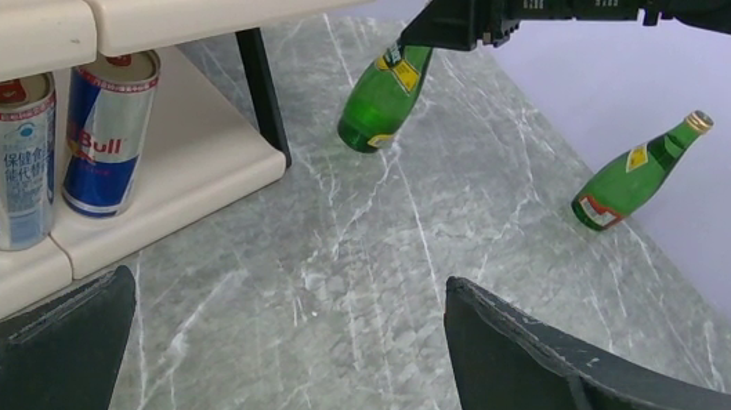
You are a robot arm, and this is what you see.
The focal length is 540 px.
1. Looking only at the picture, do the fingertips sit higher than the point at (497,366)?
Yes.
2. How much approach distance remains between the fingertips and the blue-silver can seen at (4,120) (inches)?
5.4 inches or so.
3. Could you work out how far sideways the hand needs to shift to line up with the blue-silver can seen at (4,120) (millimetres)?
Looks like 157 millimetres to the left.
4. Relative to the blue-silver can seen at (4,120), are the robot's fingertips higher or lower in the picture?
The robot's fingertips are lower in the picture.
